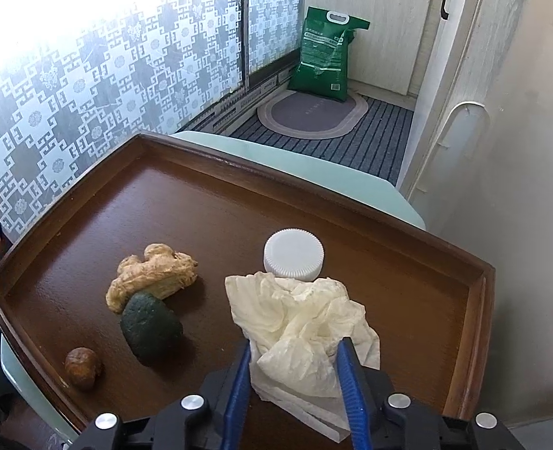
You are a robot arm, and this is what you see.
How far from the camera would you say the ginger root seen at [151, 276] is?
12 centimetres
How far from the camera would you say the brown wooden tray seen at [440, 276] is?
15 centimetres
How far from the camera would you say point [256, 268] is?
15 centimetres
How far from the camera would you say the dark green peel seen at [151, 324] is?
11 centimetres
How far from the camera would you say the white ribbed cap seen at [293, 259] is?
15 centimetres
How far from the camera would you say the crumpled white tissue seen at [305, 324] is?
11 centimetres
